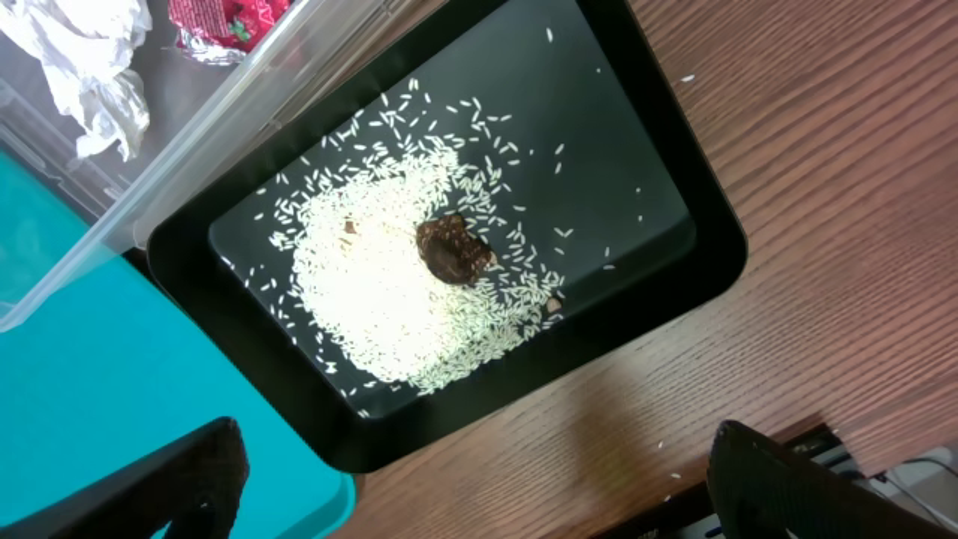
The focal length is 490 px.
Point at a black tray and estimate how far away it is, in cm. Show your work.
Position in the image: (533, 77)
Edge pixels: (214, 339), (674, 101)
Size in pixels = sqrt((674 - 214)**2 + (339 - 101)**2) = 518 px
Physical size ~ 27.4 cm
Depth = focal length * physical size / size in pixels = 490 * 27.4 / 518 = 25.9 cm
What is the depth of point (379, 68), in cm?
24.7
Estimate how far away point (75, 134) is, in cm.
27.2
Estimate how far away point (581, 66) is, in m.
0.246
